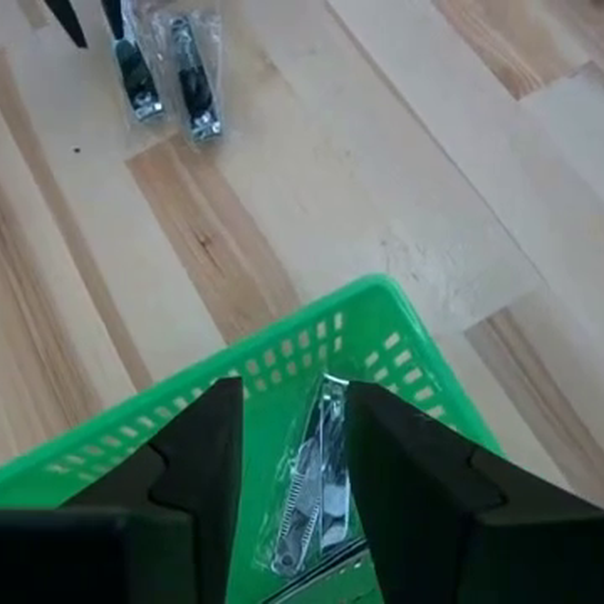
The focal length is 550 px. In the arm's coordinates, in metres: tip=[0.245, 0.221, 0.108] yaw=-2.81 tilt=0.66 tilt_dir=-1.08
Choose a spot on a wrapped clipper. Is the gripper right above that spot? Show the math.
Wrapped clipper: pixel (317, 462)
Where the gripper would land: (303, 431)
Error right in the picture ~ 0.005 m
Error up in the picture ~ -0.012 m
Picture right, in the arm's axes = (cos(yaw), sin(yaw)) = (cos(-2.81), sin(-2.81)) = (-0.946, -0.326)
Picture up, in the arm's axes = (-sin(yaw), cos(yaw)) = (0.326, -0.946)
Move = error right * picture right + error up * picture up = 0.005 * (-0.946, -0.326) + (-0.012) * (0.326, -0.946) = (-0.009, 0.010) m
Target = tip + move = (0.245, 0.221) + (-0.009, 0.010) = (0.236, 0.231) m
Distance to move = sqrt((-0.009)**2 + 0.010**2) = 0.013 m
Lined up (within 0.02 m)? 0.013 < 0.02, so yes
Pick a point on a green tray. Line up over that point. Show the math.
Green tray: pixel (270, 423)
Where the gripper would land: (303, 431)
Error right in the picture ~ -0.014 m
Error up in the picture ~ 0.004 m
Picture right, in the arm's axes = (cos(yaw), sin(yaw)) = (cos(-2.81), sin(-2.81)) = (-0.946, -0.326)
Picture up, in the arm's axes = (-sin(yaw), cos(yaw)) = (0.326, -0.946)
Move = error right * picture right + error up * picture up = -0.014 * (-0.946, -0.326) + 0.004 * (0.326, -0.946) = (0.015, 0.001) m
Target = tip + move = (0.245, 0.221) + (0.015, 0.001) = (0.260, 0.222) m
Distance to move = sqrt(0.015**2 + 0.001**2) = 0.015 m
Lined up already (within 0.02 m)? 0.015 < 0.02, so yes
